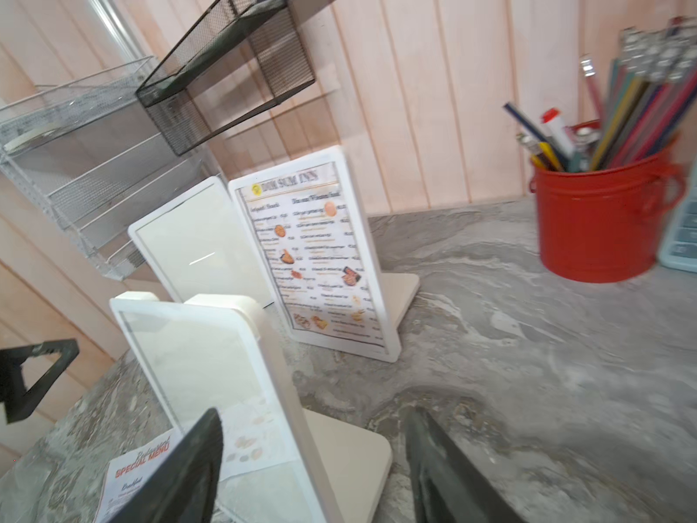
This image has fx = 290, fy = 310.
How far away does the spot at pixel (x=643, y=439) sit from the point where this was shot? A rough figure will do.
approx. 22 cm

What distance separates the spot at pixel (x=236, y=276) from the camera? A rough figure will do.
approx. 48 cm

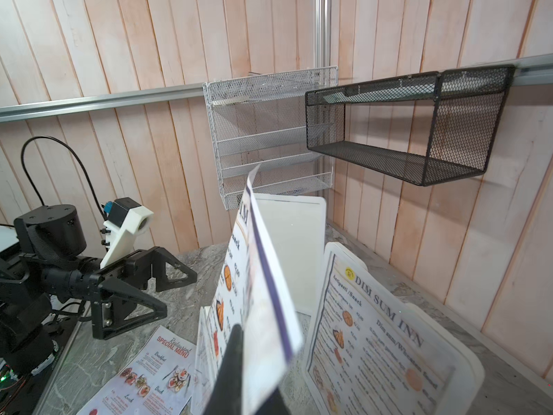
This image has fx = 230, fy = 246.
How far away does the spot at pixel (x=470, y=296) sit from the point where this was shot? A rough figure will do.
approx. 48 cm

What distance separates the spot at pixel (x=10, y=324) from the camera? A rough figure will do.
approx. 31 cm

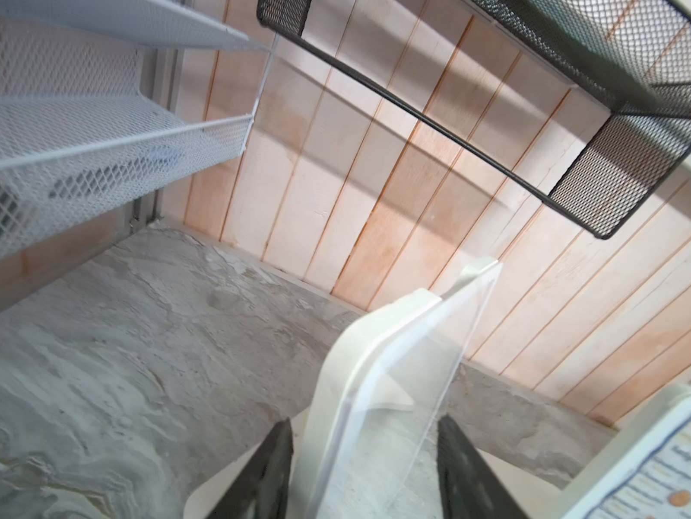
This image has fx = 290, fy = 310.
How far away does the spot at pixel (x=167, y=359) sit from the point where this was shot? A rough figure will do.
approx. 26 cm

What distance separates the spot at pixel (x=654, y=460) from the camera? A rough figure will do.
approx. 17 cm

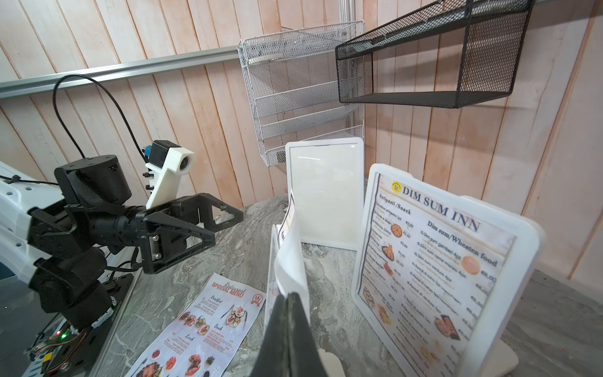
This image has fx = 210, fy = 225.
How far away does the spot at pixel (x=429, y=306) sit from the point where this was shot? A rough figure will do.
approx. 22 cm

What distance separates the spot at pixel (x=510, y=214) from the camera? A rough figure will do.
approx. 15 cm

